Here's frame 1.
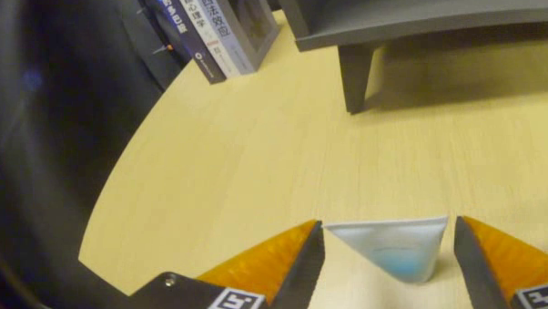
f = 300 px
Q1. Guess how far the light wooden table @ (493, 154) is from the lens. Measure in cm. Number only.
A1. 20.4

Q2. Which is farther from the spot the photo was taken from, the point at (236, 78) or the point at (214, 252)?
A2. point at (236, 78)

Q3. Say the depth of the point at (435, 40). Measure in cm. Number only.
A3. 33.0

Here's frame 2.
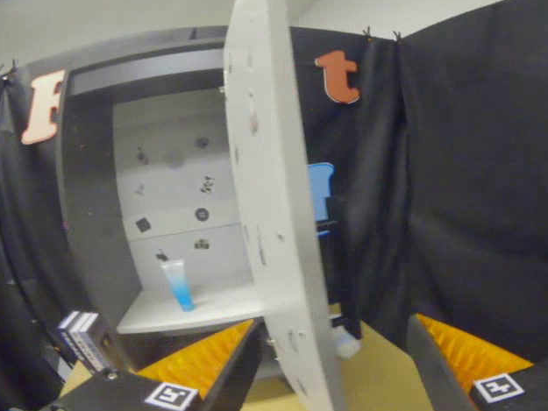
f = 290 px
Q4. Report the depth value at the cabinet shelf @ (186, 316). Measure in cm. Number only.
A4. 55.2

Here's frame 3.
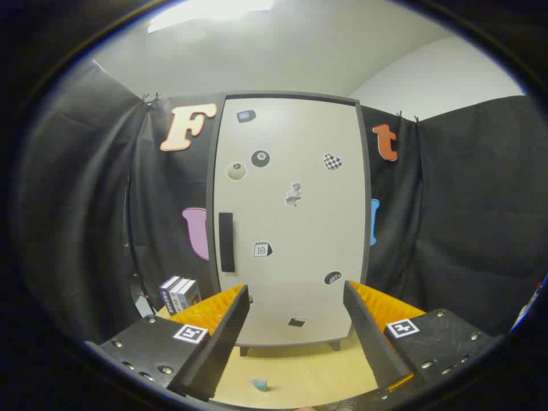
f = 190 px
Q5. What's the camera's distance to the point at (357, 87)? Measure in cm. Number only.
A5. 173.4

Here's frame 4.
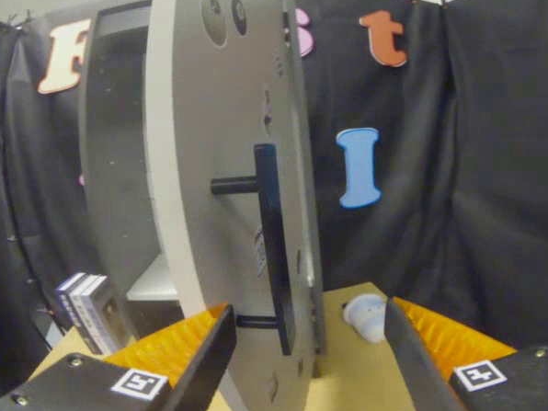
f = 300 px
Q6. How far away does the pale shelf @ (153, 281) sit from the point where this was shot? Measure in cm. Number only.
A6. 54.8

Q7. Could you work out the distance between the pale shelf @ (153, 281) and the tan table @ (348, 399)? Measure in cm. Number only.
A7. 49.0

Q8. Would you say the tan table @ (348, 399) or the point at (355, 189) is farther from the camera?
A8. point at (355, 189)

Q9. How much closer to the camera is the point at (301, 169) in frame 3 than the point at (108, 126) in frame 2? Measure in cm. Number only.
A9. 30.0

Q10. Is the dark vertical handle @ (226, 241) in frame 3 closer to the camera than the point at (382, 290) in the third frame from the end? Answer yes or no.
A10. Yes.

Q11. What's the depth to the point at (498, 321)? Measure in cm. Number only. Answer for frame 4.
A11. 80.4

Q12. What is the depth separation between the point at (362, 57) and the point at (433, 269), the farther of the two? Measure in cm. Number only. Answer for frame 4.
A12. 23.1

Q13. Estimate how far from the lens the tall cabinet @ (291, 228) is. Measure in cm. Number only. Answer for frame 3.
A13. 37.5

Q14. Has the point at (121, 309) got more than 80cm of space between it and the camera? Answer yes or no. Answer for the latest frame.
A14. No.

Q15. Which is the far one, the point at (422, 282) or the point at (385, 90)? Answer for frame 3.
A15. point at (385, 90)

